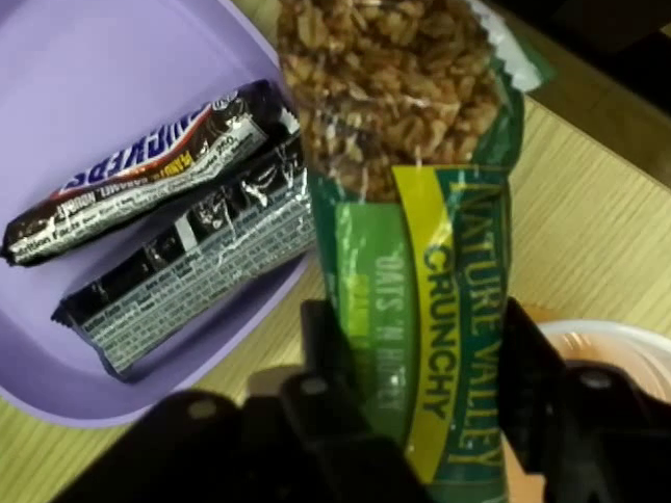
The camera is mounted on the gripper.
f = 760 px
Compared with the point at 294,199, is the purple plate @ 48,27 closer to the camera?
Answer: No.
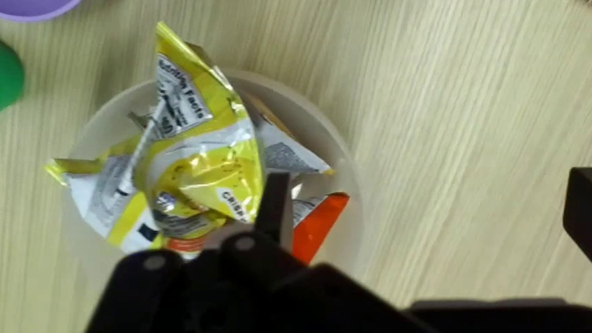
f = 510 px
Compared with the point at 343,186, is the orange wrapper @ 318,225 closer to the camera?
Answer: Yes.
